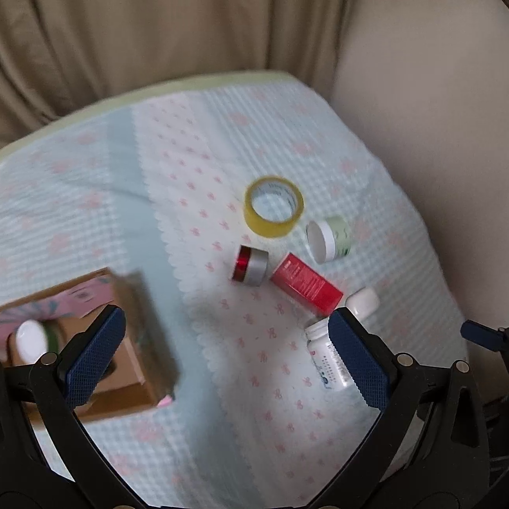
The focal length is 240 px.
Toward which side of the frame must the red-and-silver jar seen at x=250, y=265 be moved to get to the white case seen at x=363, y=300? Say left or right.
Right.
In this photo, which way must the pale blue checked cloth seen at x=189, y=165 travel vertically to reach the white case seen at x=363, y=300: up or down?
Down.
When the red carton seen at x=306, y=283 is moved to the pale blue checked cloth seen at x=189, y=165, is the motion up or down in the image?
Up.
